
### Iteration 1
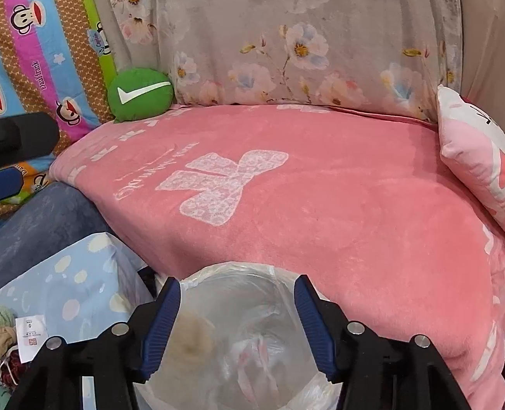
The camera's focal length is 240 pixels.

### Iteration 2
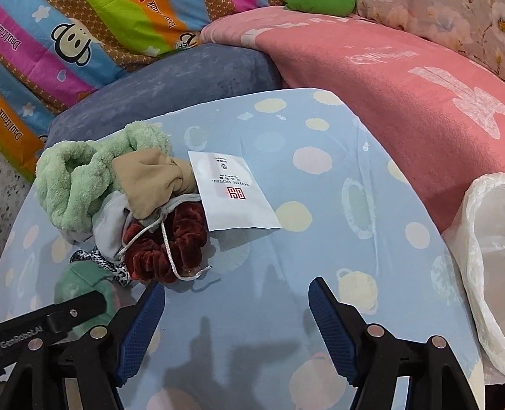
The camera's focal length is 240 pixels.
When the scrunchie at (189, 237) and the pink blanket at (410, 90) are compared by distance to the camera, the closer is the scrunchie.
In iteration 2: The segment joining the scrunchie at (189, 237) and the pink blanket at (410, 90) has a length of 40cm.
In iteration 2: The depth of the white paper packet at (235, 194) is 22cm.
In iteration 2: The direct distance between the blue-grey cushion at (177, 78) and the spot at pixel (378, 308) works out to 67cm.
